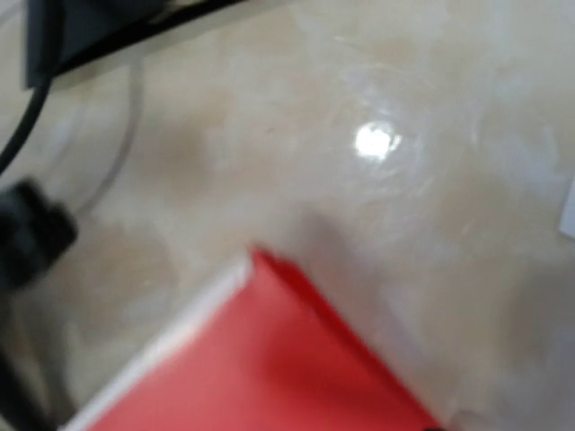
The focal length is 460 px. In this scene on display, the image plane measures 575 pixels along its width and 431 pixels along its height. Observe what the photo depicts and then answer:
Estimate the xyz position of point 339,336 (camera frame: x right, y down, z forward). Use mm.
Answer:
(16, 34, 127)

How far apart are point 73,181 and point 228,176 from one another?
72 millimetres

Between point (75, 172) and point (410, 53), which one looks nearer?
point (410, 53)

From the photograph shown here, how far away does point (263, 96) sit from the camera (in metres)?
0.144

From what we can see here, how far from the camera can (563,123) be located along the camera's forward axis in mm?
111

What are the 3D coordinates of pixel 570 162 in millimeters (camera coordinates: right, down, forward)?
(77, -14, 111)

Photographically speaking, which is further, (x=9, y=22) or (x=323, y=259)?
(x=9, y=22)

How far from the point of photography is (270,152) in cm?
14.3

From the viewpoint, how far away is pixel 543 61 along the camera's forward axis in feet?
0.371

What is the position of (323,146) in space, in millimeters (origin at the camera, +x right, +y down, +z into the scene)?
(12, -21, 137)

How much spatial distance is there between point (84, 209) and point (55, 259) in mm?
61

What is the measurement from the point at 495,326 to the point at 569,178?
0.045 metres

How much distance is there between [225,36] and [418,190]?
0.272 feet

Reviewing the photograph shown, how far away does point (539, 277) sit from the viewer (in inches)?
4.46

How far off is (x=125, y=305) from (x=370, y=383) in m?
0.093

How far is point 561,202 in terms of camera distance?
11.1 cm

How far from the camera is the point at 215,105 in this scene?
5.95 inches

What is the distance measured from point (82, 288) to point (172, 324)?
45 mm

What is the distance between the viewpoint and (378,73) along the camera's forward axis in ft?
0.428

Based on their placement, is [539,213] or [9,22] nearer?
[539,213]

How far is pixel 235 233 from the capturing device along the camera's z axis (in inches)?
5.79
